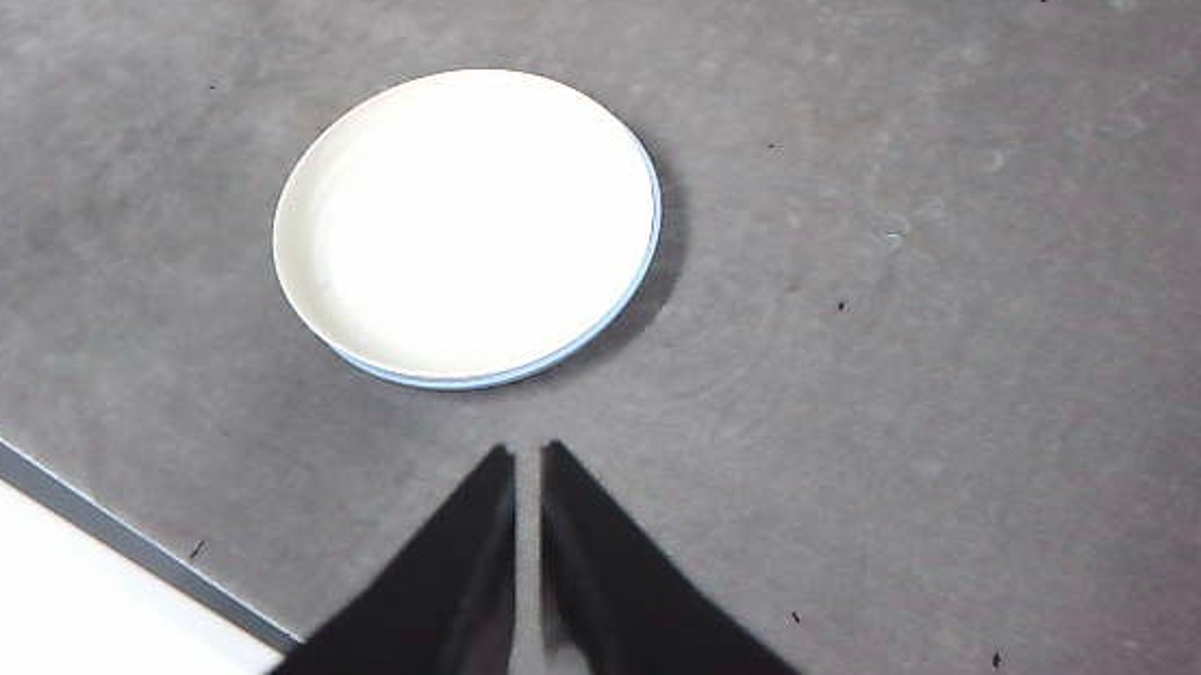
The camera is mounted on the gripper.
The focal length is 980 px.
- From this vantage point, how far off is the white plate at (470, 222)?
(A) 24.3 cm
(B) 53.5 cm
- B
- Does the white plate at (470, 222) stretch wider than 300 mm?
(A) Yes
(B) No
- B
